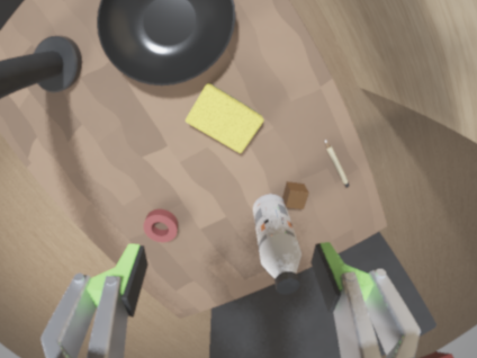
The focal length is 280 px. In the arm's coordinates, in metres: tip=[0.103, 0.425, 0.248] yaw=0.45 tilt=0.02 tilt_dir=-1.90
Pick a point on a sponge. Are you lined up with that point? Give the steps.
Sponge: at (224, 118)
Where the gripper would land: (226, 113)
Gap right in the image ≈ -0.003 m
Gap up in the image ≈ -0.009 m
Image right, in the arm's axes = (cos(yaw), sin(yaw)) = (cos(0.45), sin(0.45)) = (0.900, 0.435)
Image up, in the arm's axes = (-sin(yaw), cos(yaw)) = (-0.435, 0.900)
Move = gap right · image right + gap up · image up = -0.003 · (0.900, 0.435) + (-0.009) · (-0.435, 0.900) = (0.001, -0.009) m
New position = tip + move = (0.103, 0.425) + (0.001, -0.009) = (0.104, 0.416) m
Distance to move = √(0.001² + (-0.009)²) = 0.009 m
Lined up (within 0.02 m)? 0.009 < 0.02, so yes
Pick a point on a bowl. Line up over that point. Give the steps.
Bowl: at (165, 18)
Where the gripper would land: (226, 113)
Gap right in the image ≈ -0.083 m
Gap up in the image ≈ 0.134 m
Image right, in the arm's axes = (cos(yaw), sin(yaw)) = (cos(0.45), sin(0.45)) = (0.900, 0.435)
Image up, in the arm's axes = (-sin(yaw), cos(yaw)) = (-0.435, 0.900)
Move = gap right · image right + gap up · image up = -0.083 · (0.900, 0.435) + 0.134 · (-0.435, 0.900) = (-0.133, 0.084) m
New position = tip + move = (0.103, 0.425) + (-0.133, 0.084) = (-0.030, 0.509) m
Distance to move = √((-0.133)² + 0.084²) = 0.157 m
Lined up to begin with (within 0.02 m)? 0.157 ≥ 0.02, so no
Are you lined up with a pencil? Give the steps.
Pencil: at (338, 164)
Where the gripper would land: (226, 113)
Gap right in the image ≈ 0.184 m
Gap up in the image ≈ -0.084 m
Image right, in the arm's axes = (cos(yaw), sin(yaw)) = (cos(0.45), sin(0.45)) = (0.900, 0.435)
Image up, in the arm's axes = (-sin(yaw), cos(yaw)) = (-0.435, 0.900)
Move = gap right · image right + gap up · image up = 0.184 · (0.900, 0.435) + (-0.084) · (-0.435, 0.900) = (0.202, 0.004) m
New position = tip + move = (0.103, 0.425) + (0.202, 0.004) = (0.305, 0.429) m
Distance to move = √(0.202² + 0.004²) = 0.202 m
Lined up (within 0.02 m)? 0.202 ≥ 0.02, so no
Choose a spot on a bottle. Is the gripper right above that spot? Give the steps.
Bottle: at (277, 242)
Where the gripper would land: (226, 113)
Gap right in the image ≈ 0.067 m
Gap up in the image ≈ -0.146 m
Image right, in the arm's axes = (cos(yaw), sin(yaw)) = (cos(0.45), sin(0.45)) = (0.900, 0.435)
Image up, in the arm's axes = (-sin(yaw), cos(yaw)) = (-0.435, 0.900)
Move = gap right · image right + gap up · image up = 0.067 · (0.900, 0.435) + (-0.146) · (-0.435, 0.900) = (0.124, -0.102) m
New position = tip + move = (0.103, 0.425) + (0.124, -0.102) = (0.227, 0.323) m
Distance to move = √(0.124² + (-0.102)²) = 0.161 m
Lined up (within 0.02 m)? 0.161 ≥ 0.02, so no
